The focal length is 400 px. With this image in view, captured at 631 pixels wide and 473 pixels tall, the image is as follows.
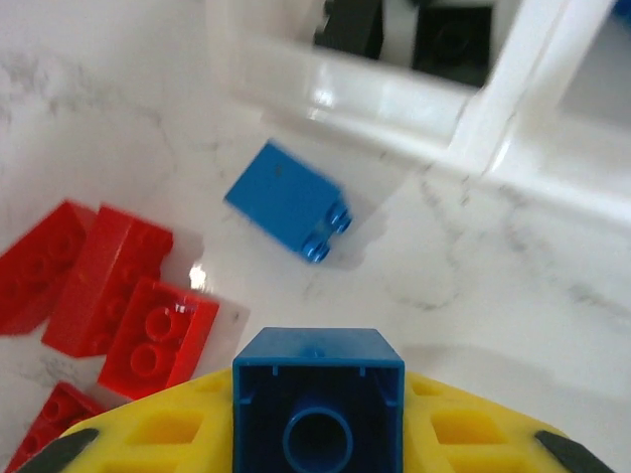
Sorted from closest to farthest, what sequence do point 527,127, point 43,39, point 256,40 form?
point 527,127
point 256,40
point 43,39

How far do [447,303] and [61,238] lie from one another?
0.177m

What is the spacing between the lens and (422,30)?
166 millimetres

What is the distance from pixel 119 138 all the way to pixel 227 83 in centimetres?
8.4

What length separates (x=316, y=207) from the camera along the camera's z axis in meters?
0.153

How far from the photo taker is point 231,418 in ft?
0.239

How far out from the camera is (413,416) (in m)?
0.070

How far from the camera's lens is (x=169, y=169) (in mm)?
205

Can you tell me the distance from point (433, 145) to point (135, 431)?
13.0cm

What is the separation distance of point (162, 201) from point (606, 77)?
0.213m

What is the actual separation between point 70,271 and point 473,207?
176 millimetres

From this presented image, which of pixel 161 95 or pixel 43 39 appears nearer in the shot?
pixel 161 95

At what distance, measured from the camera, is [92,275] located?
165mm

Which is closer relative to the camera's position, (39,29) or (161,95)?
(161,95)

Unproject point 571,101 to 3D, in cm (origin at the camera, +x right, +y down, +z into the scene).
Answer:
(11.2, -5.9, 17.2)

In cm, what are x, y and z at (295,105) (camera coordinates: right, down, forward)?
(-0.8, -5.4, 16.2)

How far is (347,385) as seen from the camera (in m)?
0.074

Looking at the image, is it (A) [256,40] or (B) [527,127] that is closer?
(B) [527,127]

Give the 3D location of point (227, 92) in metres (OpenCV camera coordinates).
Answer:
(-0.039, -0.063, 0.174)

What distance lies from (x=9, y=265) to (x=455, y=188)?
0.210 meters

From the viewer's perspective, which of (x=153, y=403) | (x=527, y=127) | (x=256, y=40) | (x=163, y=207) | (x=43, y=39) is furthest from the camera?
(x=43, y=39)

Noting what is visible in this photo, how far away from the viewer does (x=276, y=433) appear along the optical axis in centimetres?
7.3

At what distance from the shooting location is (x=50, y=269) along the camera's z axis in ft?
0.598
